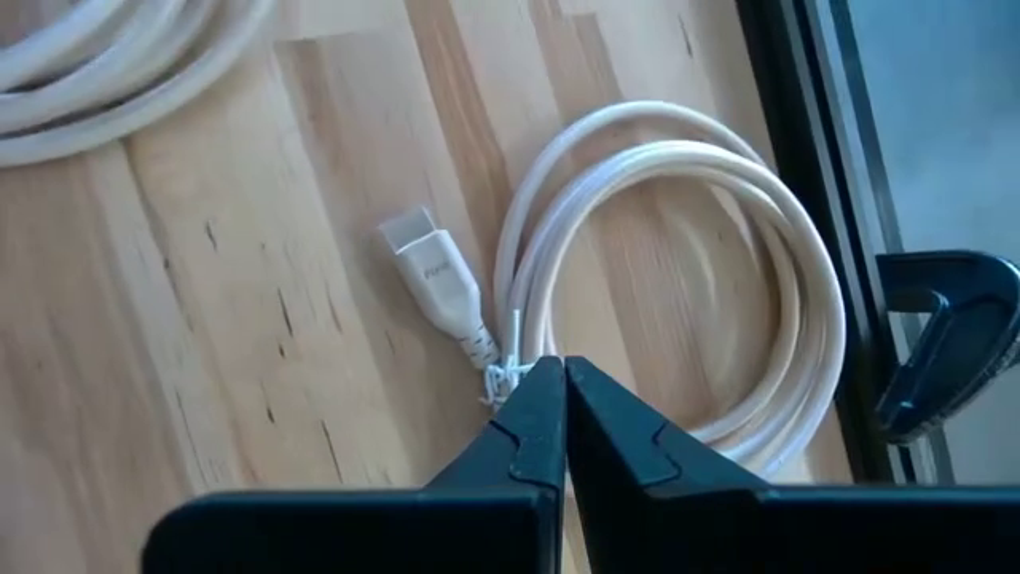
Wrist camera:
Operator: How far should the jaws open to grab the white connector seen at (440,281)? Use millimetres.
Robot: 19mm.
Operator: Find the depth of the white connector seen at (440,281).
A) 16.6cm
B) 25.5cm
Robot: A) 16.6cm
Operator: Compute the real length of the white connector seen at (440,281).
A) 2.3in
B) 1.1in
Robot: A) 2.3in
